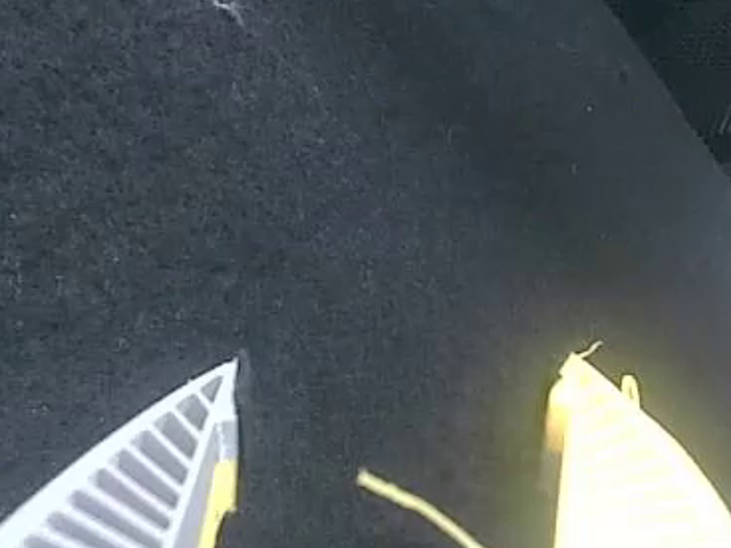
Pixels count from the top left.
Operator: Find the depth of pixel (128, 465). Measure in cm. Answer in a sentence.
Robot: In this image, the depth of pixel (128, 465) is roughly 9.8 cm.
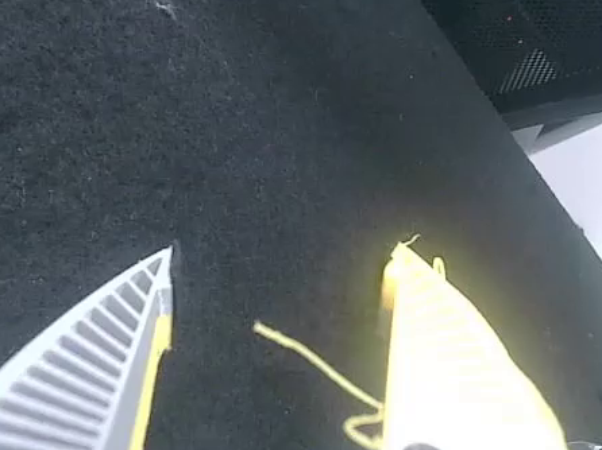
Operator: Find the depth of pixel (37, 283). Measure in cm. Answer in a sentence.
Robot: In this image, the depth of pixel (37, 283) is roughly 17.7 cm.
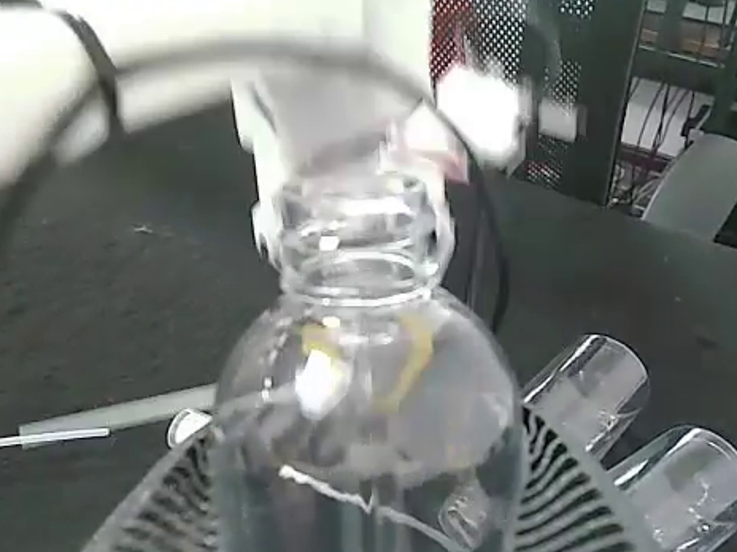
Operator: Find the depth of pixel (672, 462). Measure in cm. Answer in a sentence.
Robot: In this image, the depth of pixel (672, 462) is roughly 27.7 cm.
